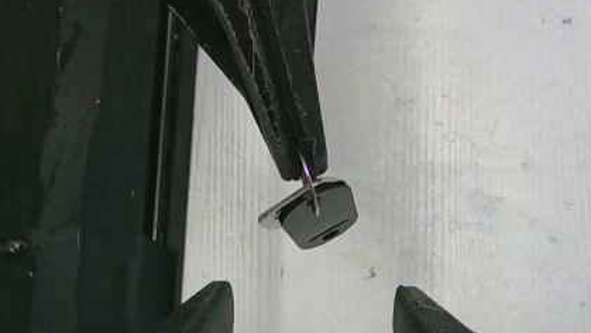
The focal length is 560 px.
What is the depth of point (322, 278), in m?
0.31
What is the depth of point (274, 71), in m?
0.13
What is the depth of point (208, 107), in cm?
33.4
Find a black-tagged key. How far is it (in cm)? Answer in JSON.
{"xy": [308, 226], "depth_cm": 15.5}
